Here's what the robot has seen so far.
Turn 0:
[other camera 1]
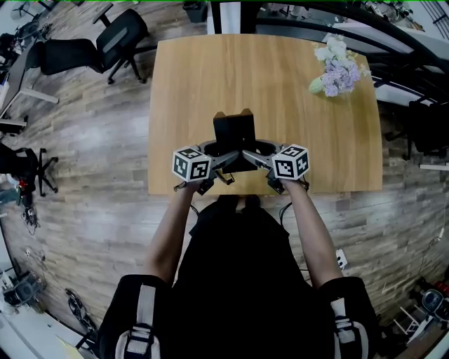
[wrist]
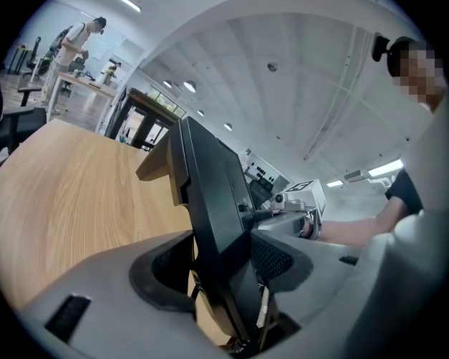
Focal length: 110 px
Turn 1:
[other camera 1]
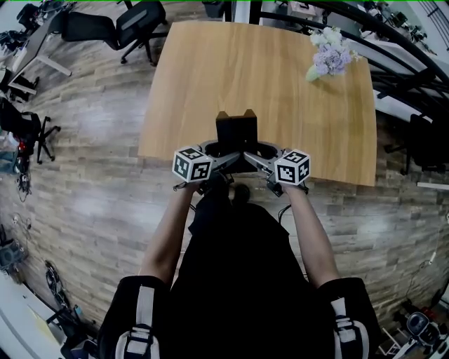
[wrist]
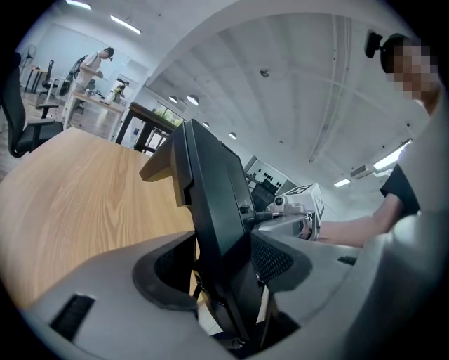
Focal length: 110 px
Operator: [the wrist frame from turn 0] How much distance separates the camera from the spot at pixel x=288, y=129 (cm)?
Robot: Around 387 centimetres.
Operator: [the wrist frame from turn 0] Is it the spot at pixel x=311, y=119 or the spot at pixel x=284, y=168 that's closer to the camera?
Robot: The closer one is the spot at pixel x=311, y=119.
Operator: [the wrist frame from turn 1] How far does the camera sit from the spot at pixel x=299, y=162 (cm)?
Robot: The depth is 486 centimetres.
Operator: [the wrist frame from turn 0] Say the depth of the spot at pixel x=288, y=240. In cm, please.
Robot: Maybe 7 centimetres.
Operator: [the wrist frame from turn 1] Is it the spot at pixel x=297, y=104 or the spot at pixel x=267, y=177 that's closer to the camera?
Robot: Looks like the spot at pixel x=297, y=104.
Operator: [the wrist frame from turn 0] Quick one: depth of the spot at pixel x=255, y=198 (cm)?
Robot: That's 221 centimetres.
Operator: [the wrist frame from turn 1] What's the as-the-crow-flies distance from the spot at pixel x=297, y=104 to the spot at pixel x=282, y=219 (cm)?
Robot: Estimated: 382 centimetres.
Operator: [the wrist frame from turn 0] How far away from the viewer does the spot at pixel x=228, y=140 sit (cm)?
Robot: Close to 670 centimetres.
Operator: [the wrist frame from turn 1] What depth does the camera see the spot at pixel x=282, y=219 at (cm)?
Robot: Its depth is about 14 centimetres.
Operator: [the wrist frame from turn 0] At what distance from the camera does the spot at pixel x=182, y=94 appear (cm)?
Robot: Depth: 528 centimetres.
